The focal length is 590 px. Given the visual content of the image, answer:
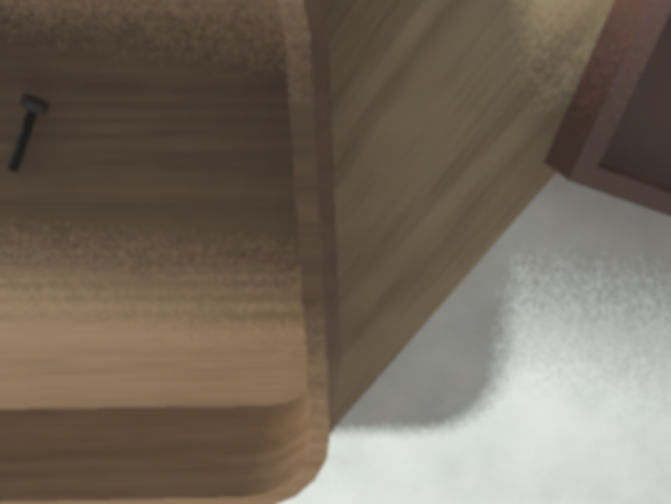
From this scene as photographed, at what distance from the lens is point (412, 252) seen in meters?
0.202

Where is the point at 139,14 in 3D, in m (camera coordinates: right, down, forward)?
(-0.055, -0.067, 0.182)

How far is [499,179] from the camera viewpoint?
192 millimetres

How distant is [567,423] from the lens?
0.222m

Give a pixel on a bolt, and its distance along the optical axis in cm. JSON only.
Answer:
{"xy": [25, 131], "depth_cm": 19.1}

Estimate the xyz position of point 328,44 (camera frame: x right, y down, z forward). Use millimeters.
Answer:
(-1, -61, 183)

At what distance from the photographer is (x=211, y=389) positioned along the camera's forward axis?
22.2 centimetres

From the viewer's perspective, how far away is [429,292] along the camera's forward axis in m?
0.207

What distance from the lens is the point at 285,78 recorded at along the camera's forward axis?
0.184 meters

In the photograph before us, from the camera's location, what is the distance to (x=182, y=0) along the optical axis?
18.0cm

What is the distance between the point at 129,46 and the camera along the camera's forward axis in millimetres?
185
